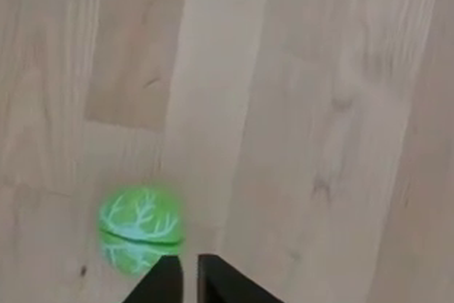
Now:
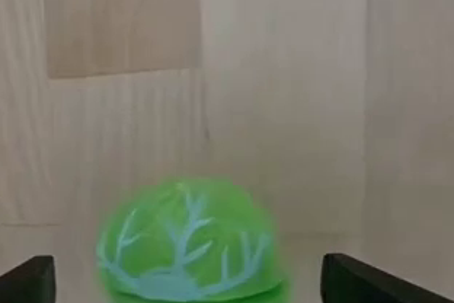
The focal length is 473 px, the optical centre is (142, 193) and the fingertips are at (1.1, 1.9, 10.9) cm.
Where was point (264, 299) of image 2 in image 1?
[172, 245]
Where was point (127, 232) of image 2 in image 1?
[117, 204]
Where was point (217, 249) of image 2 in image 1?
[155, 219]
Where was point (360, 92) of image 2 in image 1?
[235, 160]
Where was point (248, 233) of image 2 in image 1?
[170, 214]
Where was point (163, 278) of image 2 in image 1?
[130, 227]
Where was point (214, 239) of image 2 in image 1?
[155, 214]
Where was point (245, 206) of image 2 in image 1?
[172, 201]
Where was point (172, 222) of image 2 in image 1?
[138, 204]
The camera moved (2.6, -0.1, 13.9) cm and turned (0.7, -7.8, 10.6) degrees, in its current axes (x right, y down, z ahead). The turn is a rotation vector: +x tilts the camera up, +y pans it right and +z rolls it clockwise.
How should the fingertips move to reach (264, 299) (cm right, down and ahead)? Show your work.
Match in image 1: (172, 245)
Lens distortion: small
Corrected for the turn = (172, 245) rotated by (-0.7, 7.8, -10.6) degrees = (247, 239)
Disparity in y = 239 - 299 = -60 px
Pixels from centre = 239 - 193 = 46 px
Depth = (focal length * move down - pixels from centre * move ahead) / disparity = (473 * (-0.1) - 46 * 13.9) / (-60) = (-47.3 - 639.4) / (-60) = -686.7 / (-60) = 11.4 cm
Right of the camera = (x - centre x) * depth / focal length = (264 - 142) * 11.4 / 473 = 2.9 cm
Down from the camera = (y - centre y) * depth / focal length = (299 - 193) * 11.4 / 473 = 2.6 cm
Offset = (right, down, depth) - fingertips = (2.9, 2.6, 11.4) - (1.1, 1.9, 10.9) = (1.8, 0.7, 0.5) cm
Between the fingers? yes
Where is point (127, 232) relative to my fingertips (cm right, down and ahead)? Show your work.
Match in image 1: (117, 204)
Lens distortion: small
Corrected for the turn = (117, 204) rotated by (-0.7, 7.8, -10.6) degrees = (184, 208)
Disparity in x = 184 - 127 = 57 px
Pixels from centre = 184 - 142 = 42 px
Depth = (focal length * move right - pixels from centre * move ahead) / disparity = (473 * 2.6 - 42 * 13.9) / 57 = (1229.8 - 583.8) / 57 = 646 / 57 = 11.3 cm
Right of the camera = (x - centre x) * depth / focal length = (127 - 142) * 11.3 / 473 = -0.4 cm
Down from the camera = (y - centre y) * depth / focal length = (232 - 193) * 11.3 / 473 = 0.9 cm
Offset = (right, down, depth) - fingertips = (-0.4, 0.9, 11.3) - (1.1, 1.9, 10.9) = (-1.5, -1.0, 0.4) cm
Between the fingers? maybe
